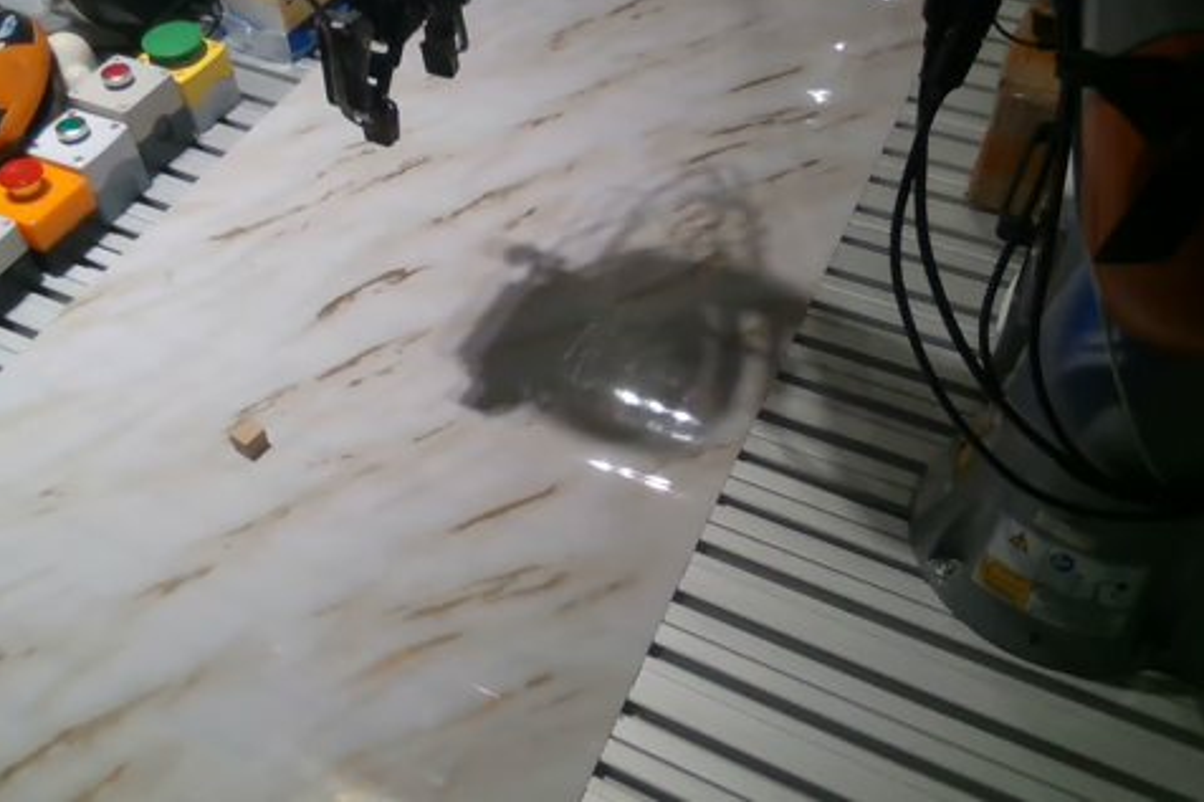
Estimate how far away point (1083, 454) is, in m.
0.67
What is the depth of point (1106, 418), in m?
0.66
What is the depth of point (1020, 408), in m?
0.69
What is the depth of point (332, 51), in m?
0.74
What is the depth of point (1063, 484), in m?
0.68
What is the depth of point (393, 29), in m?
0.77
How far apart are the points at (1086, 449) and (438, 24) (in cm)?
51.8
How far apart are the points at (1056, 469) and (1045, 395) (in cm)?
4.3
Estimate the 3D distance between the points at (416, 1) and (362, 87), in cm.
7.7
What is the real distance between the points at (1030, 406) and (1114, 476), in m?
0.06
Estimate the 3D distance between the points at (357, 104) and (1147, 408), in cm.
51.4
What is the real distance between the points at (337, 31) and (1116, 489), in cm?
54.1
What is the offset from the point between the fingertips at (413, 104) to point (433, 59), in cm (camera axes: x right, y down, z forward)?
1.3, -3.8, 1.9
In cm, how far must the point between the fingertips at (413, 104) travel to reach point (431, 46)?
4.8
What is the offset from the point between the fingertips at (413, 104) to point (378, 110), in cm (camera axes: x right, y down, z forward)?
-1.7, 1.4, -5.3
